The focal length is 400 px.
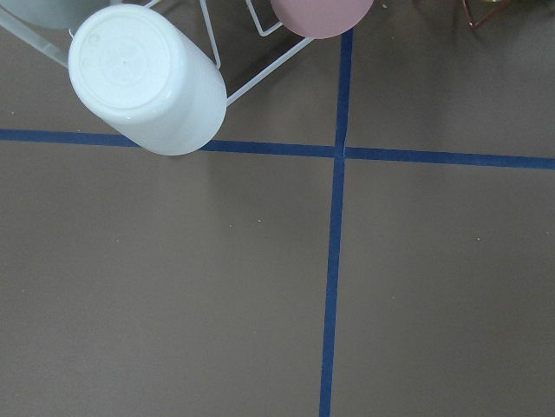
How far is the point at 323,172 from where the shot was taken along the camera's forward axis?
0.350 meters

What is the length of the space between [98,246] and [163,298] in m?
0.073

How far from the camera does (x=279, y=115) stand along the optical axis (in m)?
0.347

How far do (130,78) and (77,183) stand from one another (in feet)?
0.648

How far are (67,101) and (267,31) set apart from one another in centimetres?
18.2

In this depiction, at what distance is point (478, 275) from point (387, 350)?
103 millimetres

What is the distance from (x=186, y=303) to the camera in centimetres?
35.6

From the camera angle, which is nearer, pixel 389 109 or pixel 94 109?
pixel 94 109

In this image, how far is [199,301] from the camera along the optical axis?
14.02 inches

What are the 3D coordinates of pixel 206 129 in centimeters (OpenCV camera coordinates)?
(-4.4, -5.1, 25.2)

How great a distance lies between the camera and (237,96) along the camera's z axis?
1.125ft

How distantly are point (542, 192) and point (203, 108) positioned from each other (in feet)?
0.985

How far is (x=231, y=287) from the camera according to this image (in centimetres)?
35.5

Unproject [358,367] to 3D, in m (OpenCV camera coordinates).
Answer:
(0.072, 0.138, 0.358)

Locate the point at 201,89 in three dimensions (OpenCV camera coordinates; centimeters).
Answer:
(-4.1, -6.5, 21.7)

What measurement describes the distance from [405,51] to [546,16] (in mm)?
124

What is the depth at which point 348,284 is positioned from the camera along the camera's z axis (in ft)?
1.163

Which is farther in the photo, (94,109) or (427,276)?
(427,276)

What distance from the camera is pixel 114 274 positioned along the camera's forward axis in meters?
0.355

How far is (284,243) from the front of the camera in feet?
1.158
